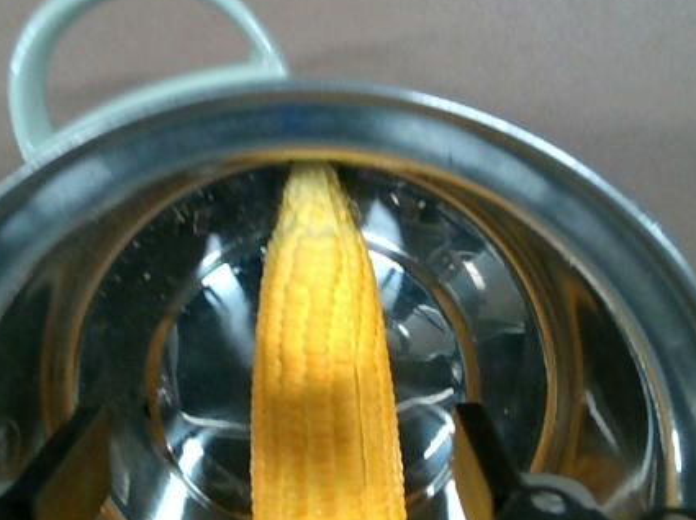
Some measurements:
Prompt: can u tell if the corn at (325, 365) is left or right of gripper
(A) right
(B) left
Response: (A) right

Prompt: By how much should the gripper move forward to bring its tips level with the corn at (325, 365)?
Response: 0.013 m.

